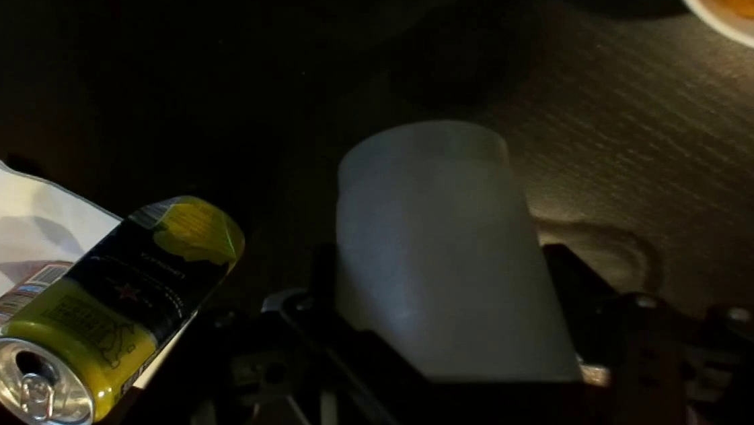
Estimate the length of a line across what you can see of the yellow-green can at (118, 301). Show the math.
True size ≈ 14.5 cm
Opposite edges: (13, 413), (211, 204)
Apparent size = sqrt((211 - 13)^2 + (413 - 204)^2) = 288 px
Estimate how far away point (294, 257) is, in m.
0.329
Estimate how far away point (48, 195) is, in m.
0.341
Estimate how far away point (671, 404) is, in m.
0.080
